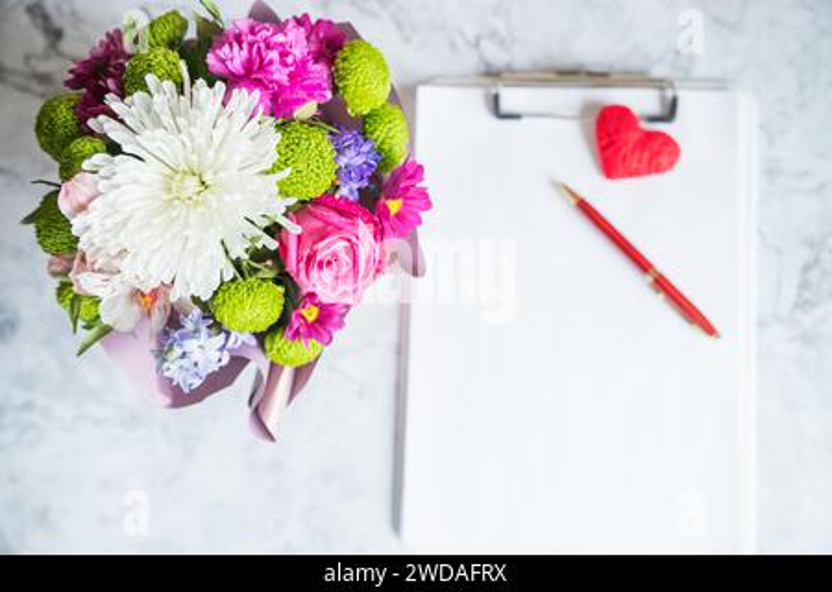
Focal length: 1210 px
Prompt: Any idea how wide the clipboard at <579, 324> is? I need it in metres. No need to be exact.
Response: About 0.24 meters.

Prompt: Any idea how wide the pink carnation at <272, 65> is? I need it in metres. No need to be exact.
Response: About 0.06 meters.

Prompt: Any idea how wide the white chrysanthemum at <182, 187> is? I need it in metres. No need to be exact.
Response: About 0.11 meters.

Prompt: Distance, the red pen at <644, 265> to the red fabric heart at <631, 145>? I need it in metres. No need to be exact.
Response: About 0.08 meters.

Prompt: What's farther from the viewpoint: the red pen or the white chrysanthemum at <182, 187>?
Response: The red pen.

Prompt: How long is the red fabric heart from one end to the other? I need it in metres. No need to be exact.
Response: About 0.06 meters.

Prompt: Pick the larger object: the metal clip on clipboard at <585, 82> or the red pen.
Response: The red pen.

